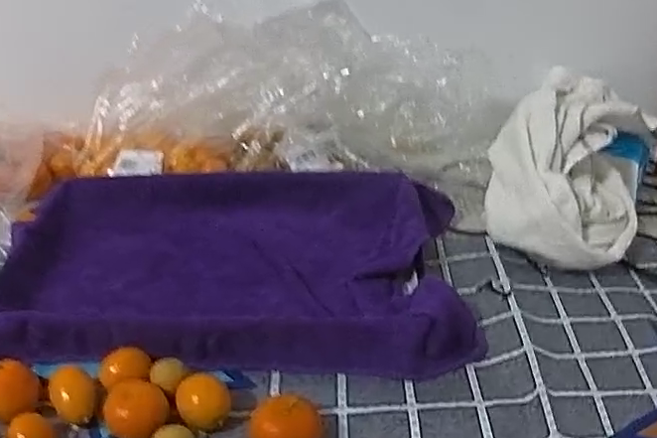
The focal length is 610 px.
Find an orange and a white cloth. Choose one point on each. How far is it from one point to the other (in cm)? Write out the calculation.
Orange: pixel (284, 425), depth ≈ 32.7 cm
White cloth: pixel (560, 201), depth ≈ 45.8 cm
Difference in the image plane ≈ 24.4 cm
Depth difference = 45.8 − 32.7 = 13.1 cm
Straight-line distance = √(difference in the image plane² + depth difference²) = √(24.4² + 13.1²) = 27.7 cm
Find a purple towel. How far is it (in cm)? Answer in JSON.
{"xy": [206, 268], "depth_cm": 47.6}
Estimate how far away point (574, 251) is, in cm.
45.9
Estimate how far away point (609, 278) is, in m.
0.481
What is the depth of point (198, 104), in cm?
61.2
